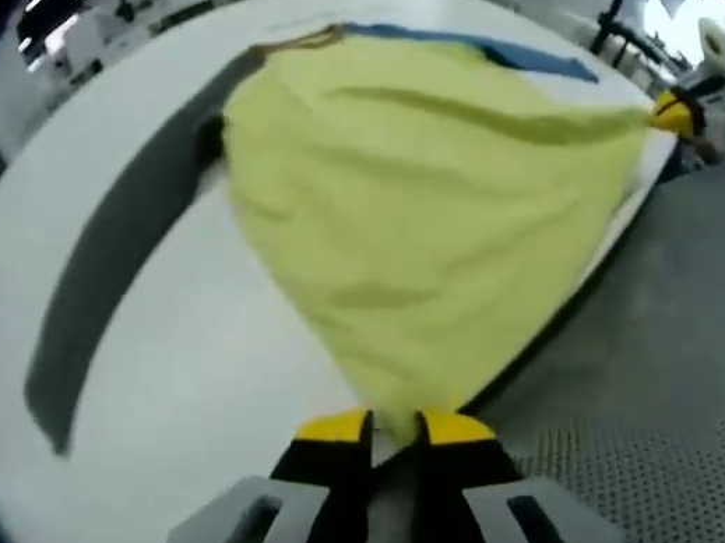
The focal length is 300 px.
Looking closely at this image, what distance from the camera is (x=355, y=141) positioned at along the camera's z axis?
0.635ft

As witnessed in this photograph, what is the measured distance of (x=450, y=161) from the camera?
188 millimetres

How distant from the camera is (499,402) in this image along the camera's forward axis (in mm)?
125

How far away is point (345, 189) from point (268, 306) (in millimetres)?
83

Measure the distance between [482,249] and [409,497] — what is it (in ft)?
0.442

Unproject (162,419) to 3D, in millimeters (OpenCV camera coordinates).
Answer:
(-109, 76, 117)

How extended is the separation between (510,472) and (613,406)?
0.406ft

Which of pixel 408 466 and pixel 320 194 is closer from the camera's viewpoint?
pixel 408 466

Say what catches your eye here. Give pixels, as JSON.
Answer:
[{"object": "grey sleeve", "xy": [108, 272]}]

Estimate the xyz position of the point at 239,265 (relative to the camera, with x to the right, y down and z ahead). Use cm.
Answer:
(-6.9, -0.4, 15.8)

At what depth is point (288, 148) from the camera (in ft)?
0.644

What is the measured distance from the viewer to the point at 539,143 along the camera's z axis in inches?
8.12

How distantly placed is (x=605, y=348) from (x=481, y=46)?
0.385 m

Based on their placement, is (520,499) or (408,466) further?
(408,466)

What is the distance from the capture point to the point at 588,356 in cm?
13.1

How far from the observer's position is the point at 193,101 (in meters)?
0.250

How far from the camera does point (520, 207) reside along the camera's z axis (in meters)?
0.171

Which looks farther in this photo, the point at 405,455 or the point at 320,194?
the point at 320,194
